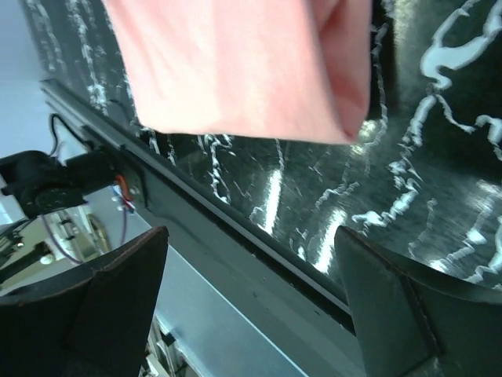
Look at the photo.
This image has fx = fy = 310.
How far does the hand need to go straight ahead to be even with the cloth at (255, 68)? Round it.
7 cm.
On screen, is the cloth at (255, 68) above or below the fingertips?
Above.
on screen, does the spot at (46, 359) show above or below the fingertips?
Below.
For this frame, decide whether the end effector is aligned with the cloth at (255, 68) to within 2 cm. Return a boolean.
false
